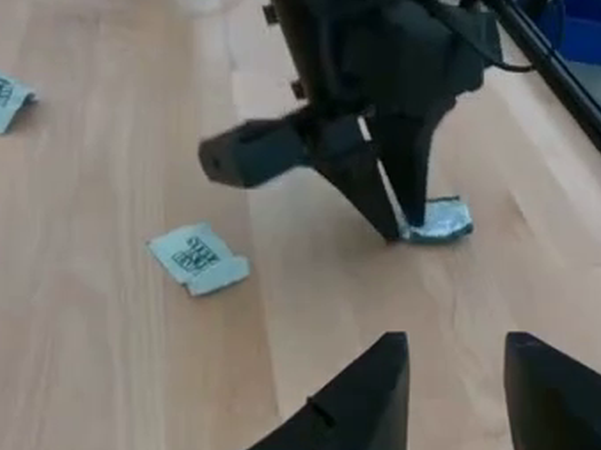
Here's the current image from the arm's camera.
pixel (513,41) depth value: 592 millimetres
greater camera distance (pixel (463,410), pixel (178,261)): pixel (178,261)
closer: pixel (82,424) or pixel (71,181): pixel (82,424)
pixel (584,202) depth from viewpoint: 404 millimetres
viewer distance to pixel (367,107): 303 millimetres
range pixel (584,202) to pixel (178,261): 292 millimetres
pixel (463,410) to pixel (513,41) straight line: 458 millimetres
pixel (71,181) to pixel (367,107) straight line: 172 millimetres
